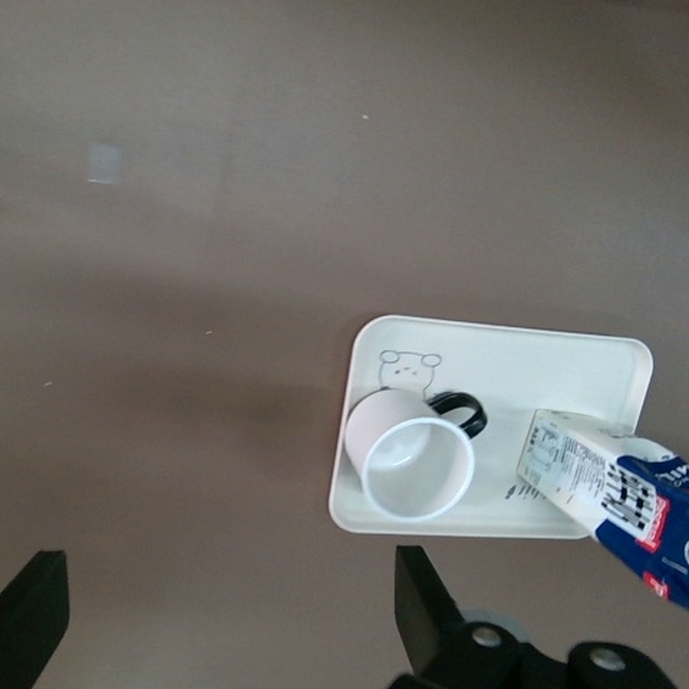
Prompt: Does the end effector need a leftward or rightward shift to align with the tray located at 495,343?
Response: I'm going with right.

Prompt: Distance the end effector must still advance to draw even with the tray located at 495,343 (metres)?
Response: That'd be 0.365 metres.

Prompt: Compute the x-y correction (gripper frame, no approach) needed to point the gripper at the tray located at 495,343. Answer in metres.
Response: Go 0.223 metres right and 0.037 metres up.

